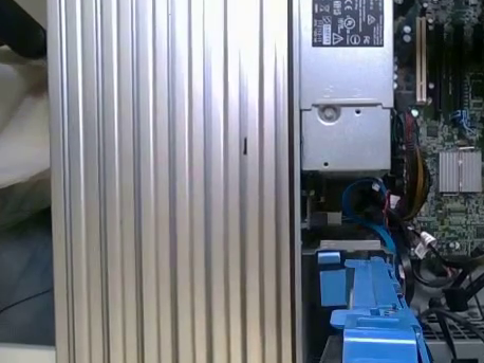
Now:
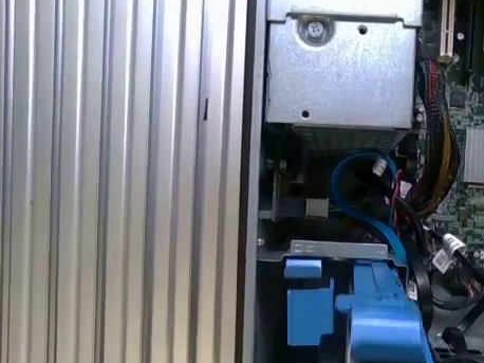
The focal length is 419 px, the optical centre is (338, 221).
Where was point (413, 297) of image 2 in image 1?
[401, 277]
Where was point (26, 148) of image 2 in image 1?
[115, 183]
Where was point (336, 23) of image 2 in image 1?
[341, 108]
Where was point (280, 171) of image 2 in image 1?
[310, 197]
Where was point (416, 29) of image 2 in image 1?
[390, 108]
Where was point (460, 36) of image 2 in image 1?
[431, 86]
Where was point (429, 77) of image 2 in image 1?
[406, 125]
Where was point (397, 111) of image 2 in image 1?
[381, 160]
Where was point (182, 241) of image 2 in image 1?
[233, 246]
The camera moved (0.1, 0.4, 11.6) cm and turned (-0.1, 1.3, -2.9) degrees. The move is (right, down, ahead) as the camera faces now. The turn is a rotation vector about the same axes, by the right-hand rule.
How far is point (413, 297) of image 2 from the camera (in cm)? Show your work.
Same point in image 1: (401, 277)
Lens distortion: small
With the camera's turn undone = (401, 277) rotated by (0.1, -1.3, 2.9) degrees = (388, 279)
Parallax in x = 388 - 413 = -25 px
Pixels from centre = 388 - 338 = 50 px
Depth = (focal length * move right - pixels from centre * move ahead) / parallax = (419 * 0.1 - 50 * 11.6) / (-25) = (41.9 - 580) / (-25) = -538.1 / (-25) = 21.5 cm
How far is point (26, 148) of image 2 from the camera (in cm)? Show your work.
Same point in image 1: (115, 183)
Lens distortion: small
With the camera's turn undone = (115, 183) rotated by (0.1, -1.3, 2.9) degrees = (105, 170)
Parallax in x = 105 - 26 = 79 px
Pixels from centre = 105 - 338 = -233 px
Depth = (focal length * move right - pixels from centre * move ahead) / parallax = (419 * 0.1 - (-233) * 11.6) / 79 = (41.9 - (-2702.8)) / 79 = 2744.7 / 79 = 34.7 cm
